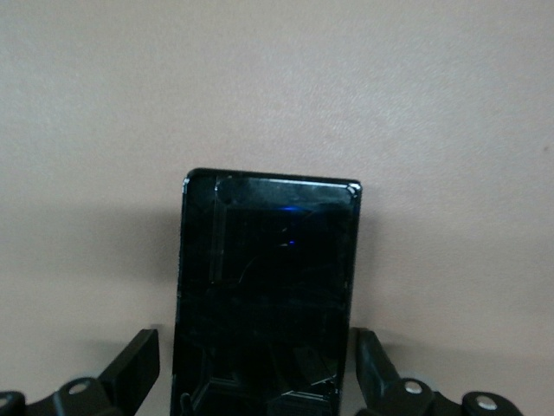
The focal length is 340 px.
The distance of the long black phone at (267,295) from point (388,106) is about 9 centimetres.
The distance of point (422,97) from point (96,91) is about 14 centimetres.
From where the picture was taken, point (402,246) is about 14 centimetres away.
